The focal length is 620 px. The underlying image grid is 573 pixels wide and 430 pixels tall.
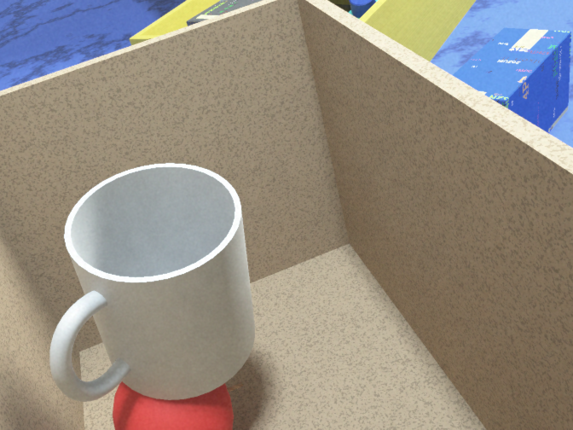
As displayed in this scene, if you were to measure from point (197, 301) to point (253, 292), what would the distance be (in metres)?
0.215

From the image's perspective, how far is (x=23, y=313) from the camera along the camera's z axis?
404 millimetres

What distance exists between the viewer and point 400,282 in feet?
1.415

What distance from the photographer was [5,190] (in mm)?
416

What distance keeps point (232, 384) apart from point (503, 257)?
24.2 cm

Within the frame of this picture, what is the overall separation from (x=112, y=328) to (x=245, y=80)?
200mm

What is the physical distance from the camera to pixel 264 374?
0.442 meters

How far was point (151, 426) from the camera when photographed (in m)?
0.347

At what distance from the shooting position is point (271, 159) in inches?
18.50

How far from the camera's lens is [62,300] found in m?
0.474

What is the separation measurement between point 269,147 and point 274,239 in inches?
3.29

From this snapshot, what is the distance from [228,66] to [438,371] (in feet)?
0.811

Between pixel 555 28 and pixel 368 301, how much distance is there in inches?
19.99

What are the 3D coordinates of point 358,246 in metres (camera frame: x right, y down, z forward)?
(0.059, 0.025, 0.508)

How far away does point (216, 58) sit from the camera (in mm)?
417

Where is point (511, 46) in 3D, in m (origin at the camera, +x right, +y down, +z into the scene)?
(0.209, -0.157, 0.587)

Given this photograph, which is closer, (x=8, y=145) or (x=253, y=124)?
(x=8, y=145)

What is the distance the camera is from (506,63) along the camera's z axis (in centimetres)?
56.2

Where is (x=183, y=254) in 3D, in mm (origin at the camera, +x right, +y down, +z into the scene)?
(-65, 25, 393)
